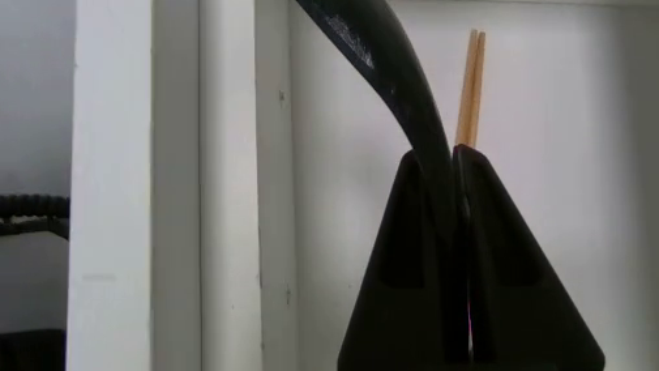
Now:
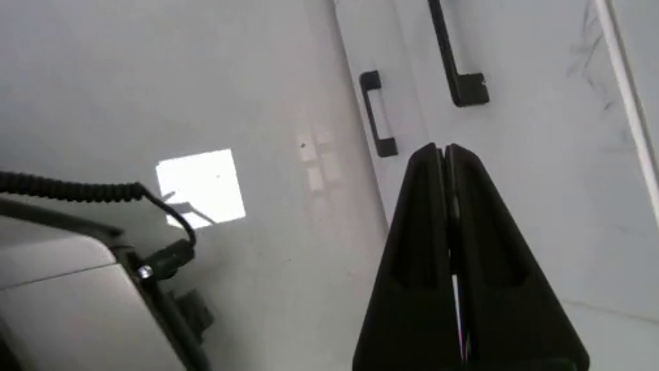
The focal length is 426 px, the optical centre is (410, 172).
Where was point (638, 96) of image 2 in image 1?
out of view
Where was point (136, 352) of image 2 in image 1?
out of view
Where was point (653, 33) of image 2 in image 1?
out of view
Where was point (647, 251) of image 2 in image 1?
out of view
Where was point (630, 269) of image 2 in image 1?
out of view
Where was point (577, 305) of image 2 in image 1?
out of view
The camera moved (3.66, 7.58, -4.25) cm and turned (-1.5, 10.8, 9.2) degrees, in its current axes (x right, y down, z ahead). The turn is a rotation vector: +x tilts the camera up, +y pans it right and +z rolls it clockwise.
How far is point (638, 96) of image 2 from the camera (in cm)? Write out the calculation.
In image 1: out of view, so can't triangulate
Estimated depth ≈ 17.5 cm
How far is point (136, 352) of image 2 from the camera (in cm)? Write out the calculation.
In image 1: out of view, so can't triangulate
Estimated depth ≈ 38.5 cm
